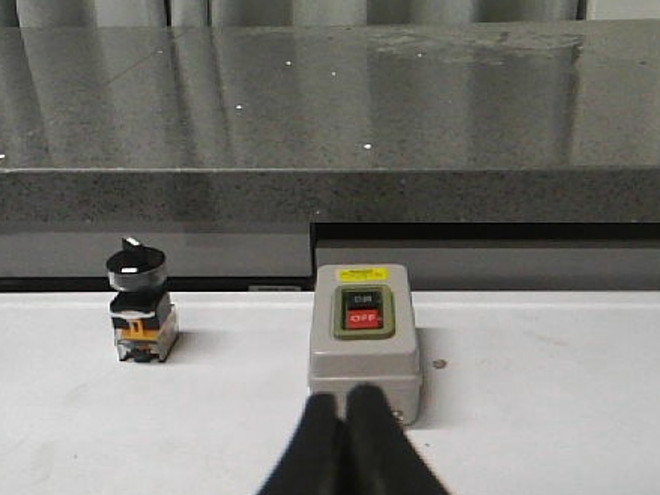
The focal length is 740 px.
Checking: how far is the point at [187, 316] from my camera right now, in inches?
20.1 inches.

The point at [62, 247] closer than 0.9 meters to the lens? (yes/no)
Yes.

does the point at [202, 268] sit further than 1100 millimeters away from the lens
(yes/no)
No.

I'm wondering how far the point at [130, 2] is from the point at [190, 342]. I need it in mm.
728 millimeters.

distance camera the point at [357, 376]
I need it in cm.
38.3 centimeters.

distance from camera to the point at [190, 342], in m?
0.482 meters.

